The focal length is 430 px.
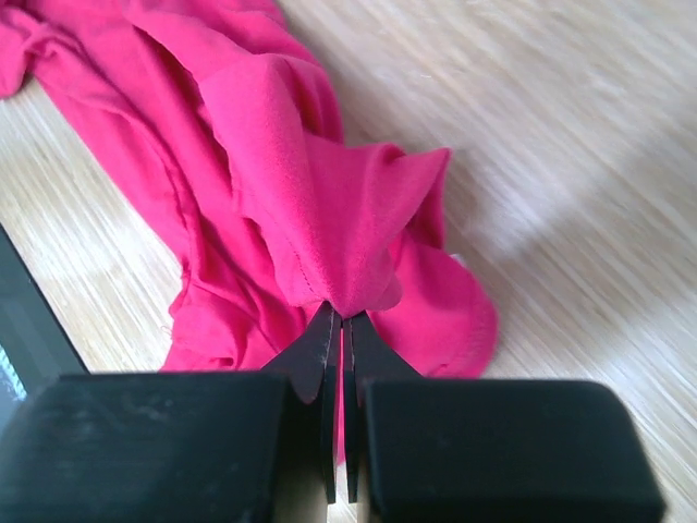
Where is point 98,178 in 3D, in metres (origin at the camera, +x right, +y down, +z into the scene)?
(-0.212, -0.070, 0.356)

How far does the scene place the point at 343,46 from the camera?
23.7cm

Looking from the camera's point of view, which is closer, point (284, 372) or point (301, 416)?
point (301, 416)

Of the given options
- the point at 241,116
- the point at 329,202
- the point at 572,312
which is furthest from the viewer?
the point at 572,312

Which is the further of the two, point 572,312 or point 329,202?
point 572,312

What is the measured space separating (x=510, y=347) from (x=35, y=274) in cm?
45.1

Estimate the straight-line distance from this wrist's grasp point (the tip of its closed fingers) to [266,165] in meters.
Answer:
0.061

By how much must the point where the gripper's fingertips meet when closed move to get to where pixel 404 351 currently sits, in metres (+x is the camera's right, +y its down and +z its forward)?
(0.029, 0.026, 0.058)

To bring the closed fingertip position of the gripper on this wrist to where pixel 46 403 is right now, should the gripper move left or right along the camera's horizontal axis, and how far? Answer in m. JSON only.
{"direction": "left", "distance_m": 0.021}

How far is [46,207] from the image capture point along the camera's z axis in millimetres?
400

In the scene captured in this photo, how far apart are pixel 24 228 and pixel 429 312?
1.412 feet

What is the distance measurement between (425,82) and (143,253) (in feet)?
0.831

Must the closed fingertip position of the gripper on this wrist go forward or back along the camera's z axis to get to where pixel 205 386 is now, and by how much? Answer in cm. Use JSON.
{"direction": "back", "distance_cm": 11.5}

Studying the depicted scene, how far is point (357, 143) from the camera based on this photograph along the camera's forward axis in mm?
240

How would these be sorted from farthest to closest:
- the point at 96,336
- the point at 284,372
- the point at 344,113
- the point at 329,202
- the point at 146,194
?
the point at 96,336 → the point at 146,194 → the point at 344,113 → the point at 329,202 → the point at 284,372

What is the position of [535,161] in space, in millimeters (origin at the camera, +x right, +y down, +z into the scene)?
(87, -46, 199)

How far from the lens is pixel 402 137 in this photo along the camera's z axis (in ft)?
0.746

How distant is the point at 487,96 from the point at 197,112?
0.625ft

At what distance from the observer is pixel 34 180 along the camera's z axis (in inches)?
15.87

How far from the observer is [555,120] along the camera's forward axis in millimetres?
193

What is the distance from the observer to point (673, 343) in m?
0.182

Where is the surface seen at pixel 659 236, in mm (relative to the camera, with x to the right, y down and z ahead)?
(132, -10, 180)

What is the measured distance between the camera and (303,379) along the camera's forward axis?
8.0cm

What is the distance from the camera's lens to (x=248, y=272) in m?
0.273

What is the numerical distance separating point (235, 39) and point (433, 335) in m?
0.206

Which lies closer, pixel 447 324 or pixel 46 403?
pixel 46 403

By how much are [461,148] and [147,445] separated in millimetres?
208
